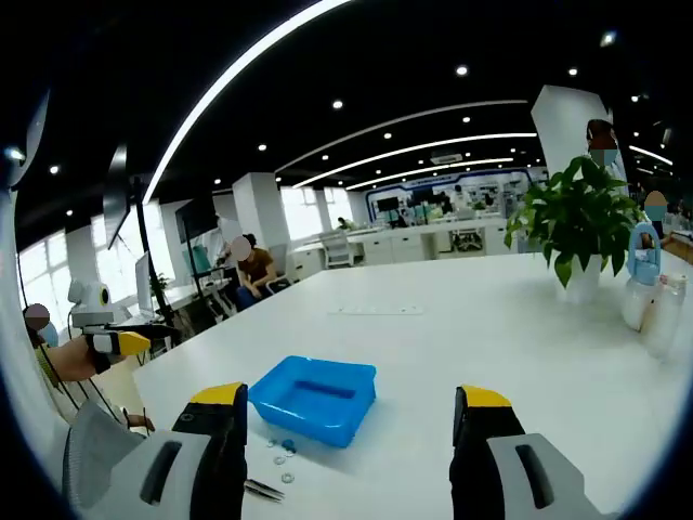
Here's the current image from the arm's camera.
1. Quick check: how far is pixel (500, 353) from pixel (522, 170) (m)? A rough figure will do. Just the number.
6.1
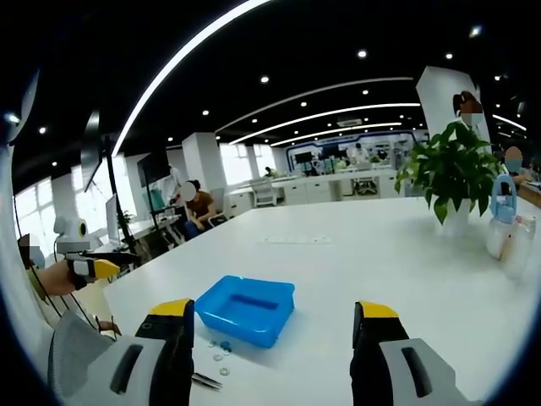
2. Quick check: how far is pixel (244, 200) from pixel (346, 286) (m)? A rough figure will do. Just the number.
3.2
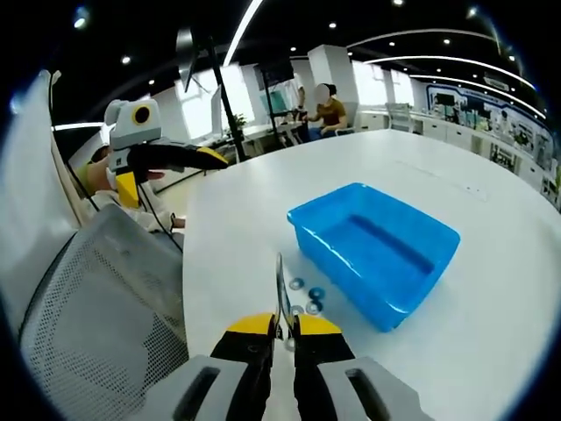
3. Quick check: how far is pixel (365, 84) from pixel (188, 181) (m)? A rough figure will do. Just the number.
5.1
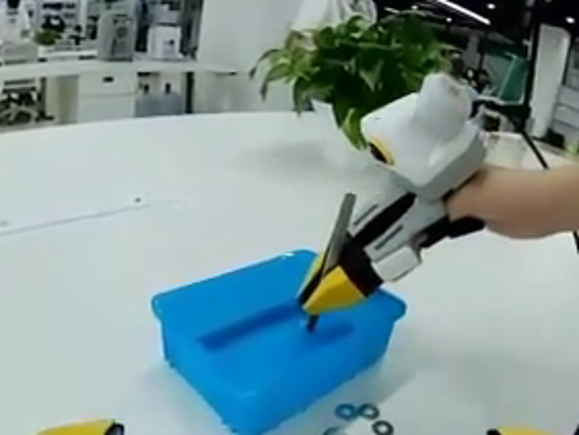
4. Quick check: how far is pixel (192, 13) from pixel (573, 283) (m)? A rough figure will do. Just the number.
5.5
